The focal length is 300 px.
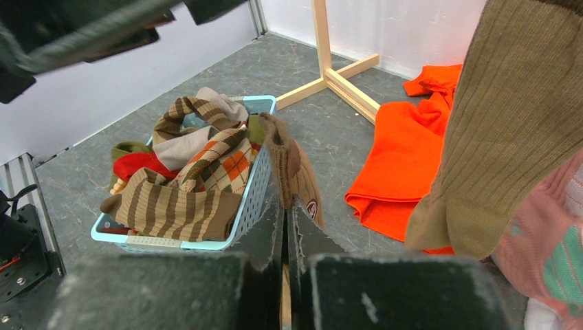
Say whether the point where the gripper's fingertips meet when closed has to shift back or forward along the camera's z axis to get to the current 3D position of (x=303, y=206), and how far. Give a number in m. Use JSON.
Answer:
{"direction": "back", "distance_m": 0.028}

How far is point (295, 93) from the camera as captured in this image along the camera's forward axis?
0.630 meters

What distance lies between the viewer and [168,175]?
42.7cm

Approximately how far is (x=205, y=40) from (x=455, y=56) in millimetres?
661

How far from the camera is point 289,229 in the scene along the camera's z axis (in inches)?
3.86

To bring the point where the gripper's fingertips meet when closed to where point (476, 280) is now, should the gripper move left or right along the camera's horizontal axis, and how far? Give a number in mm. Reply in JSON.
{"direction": "right", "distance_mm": 22}

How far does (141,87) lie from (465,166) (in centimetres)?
83.7

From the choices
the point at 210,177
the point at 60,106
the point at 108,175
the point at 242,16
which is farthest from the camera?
the point at 242,16

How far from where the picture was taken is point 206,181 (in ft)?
1.310

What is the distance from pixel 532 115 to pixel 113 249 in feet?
1.781

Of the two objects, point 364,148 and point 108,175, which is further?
point 108,175

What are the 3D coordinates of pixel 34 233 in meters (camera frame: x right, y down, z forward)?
(-0.441, 0.117, 0.509)

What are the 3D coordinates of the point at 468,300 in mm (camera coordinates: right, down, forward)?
(19, 14, 31)

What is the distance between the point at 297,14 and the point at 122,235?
698mm

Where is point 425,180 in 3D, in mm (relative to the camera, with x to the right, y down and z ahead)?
(186, 20, 407)

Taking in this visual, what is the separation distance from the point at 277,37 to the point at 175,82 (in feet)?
1.073

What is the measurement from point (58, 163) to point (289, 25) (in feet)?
2.232

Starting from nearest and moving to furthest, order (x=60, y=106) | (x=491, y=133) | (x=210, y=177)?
(x=491, y=133), (x=210, y=177), (x=60, y=106)

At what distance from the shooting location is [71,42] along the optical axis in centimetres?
8.6

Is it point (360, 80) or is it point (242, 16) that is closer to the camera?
point (360, 80)

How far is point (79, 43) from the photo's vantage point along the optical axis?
0.086 m

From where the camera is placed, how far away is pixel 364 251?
0.394m

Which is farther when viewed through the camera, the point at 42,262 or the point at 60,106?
the point at 60,106

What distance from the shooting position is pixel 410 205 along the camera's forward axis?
0.412 m

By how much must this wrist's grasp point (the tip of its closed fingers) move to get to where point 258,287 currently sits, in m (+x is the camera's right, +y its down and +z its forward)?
(-0.003, 0.002, -0.105)

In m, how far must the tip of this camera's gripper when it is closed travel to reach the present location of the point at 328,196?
0.321

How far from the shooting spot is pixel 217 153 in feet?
1.292
